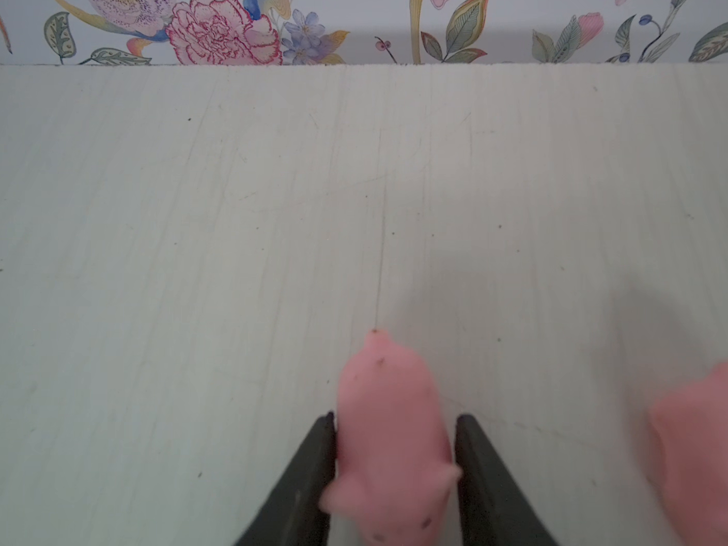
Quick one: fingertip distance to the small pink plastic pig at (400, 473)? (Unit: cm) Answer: 1.6 centimetres.
